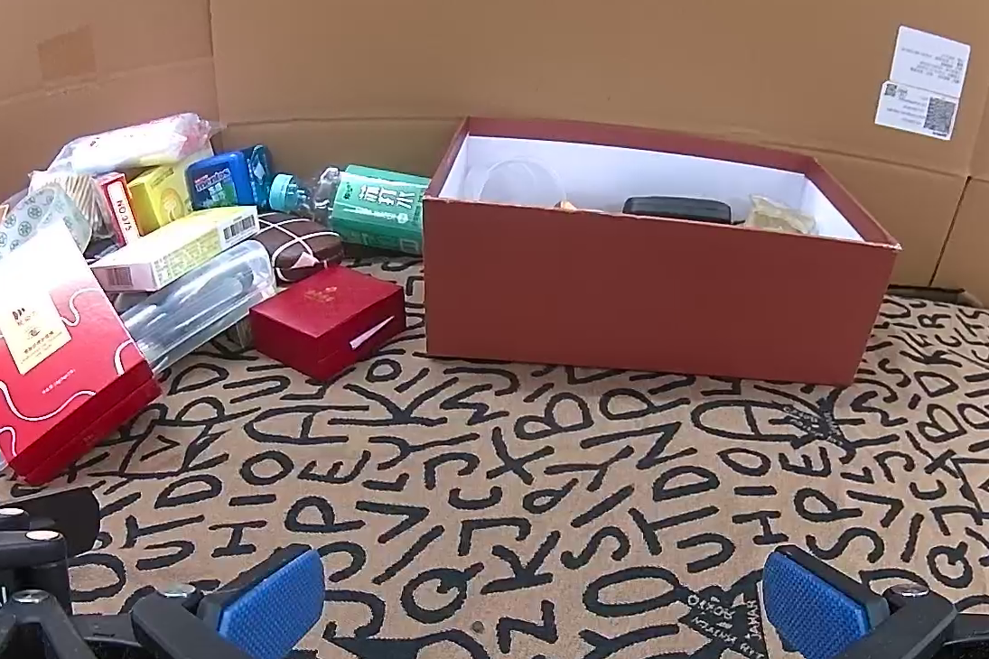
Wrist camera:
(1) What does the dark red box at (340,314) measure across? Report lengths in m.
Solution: About 0.097 m across.
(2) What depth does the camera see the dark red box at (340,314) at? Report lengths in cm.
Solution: It's 40.8 cm away.
